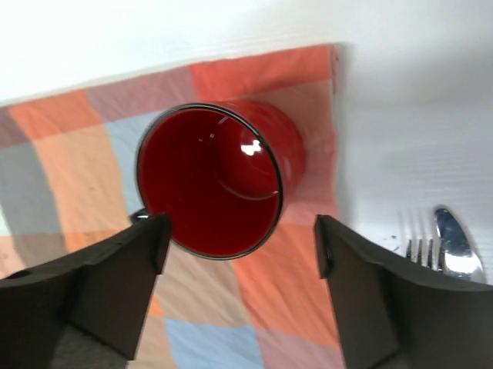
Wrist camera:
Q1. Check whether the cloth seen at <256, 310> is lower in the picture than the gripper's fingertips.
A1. yes

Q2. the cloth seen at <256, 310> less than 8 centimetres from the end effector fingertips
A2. no

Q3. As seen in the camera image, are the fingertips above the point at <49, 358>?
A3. yes

